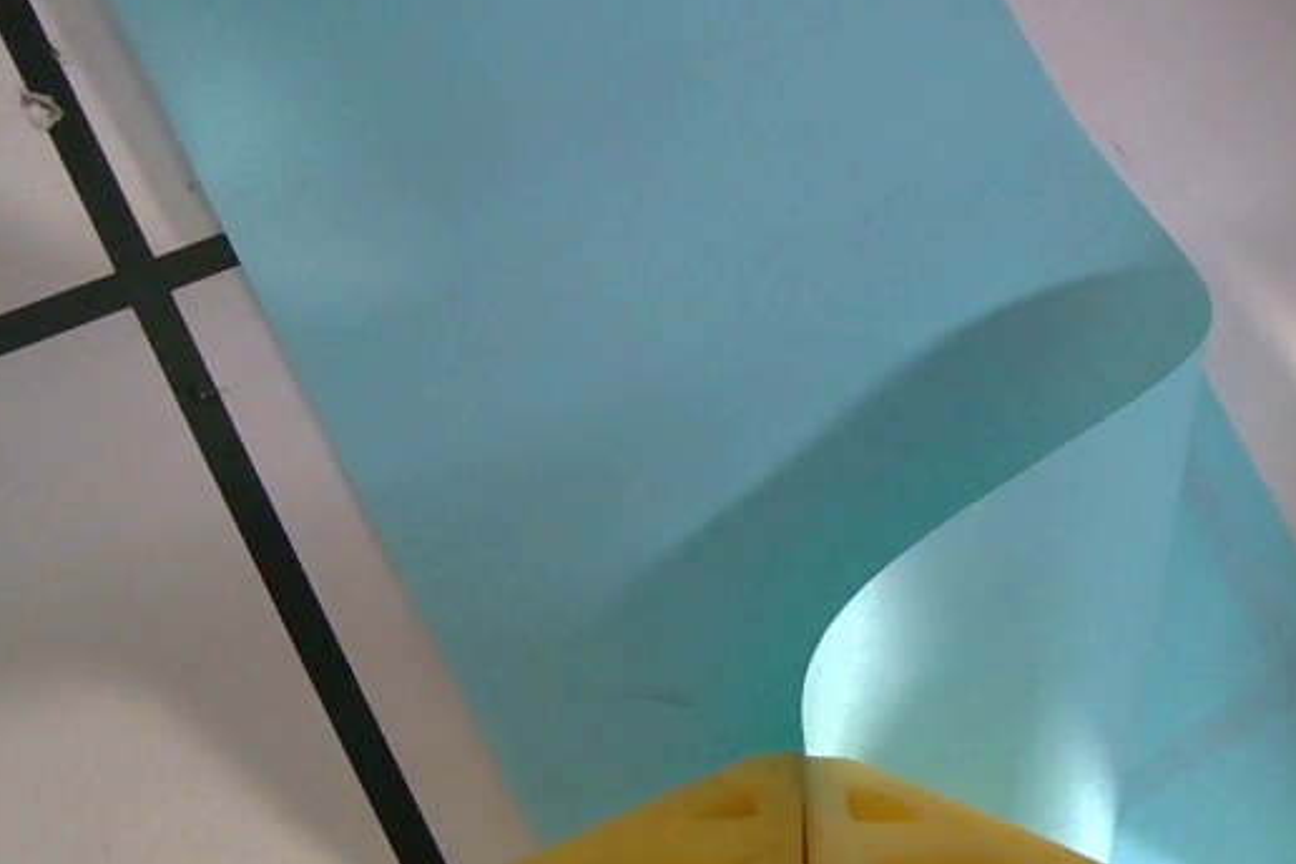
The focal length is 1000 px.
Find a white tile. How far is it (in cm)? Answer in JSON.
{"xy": [184, 837], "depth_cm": 9.7}
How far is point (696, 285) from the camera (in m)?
0.116
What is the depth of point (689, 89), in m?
0.119
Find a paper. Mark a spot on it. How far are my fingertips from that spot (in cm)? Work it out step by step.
Where the fingertips would meet: at (794, 809), depth ≈ 9.4 cm
Paper: at (719, 305), depth ≈ 11.6 cm
Forward = object depth - fingertip depth = 11.6 - 9.4 = 2.2 cm
Right of the fingertips ≈ -0.8 cm
Down from the fingertips ≈ -5.1 cm
Straight-line distance = √(forward² + right² + down²) = √(2.2² + (-0.8)² + (-5.1)²) = 5.6 cm
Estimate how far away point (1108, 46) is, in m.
0.132
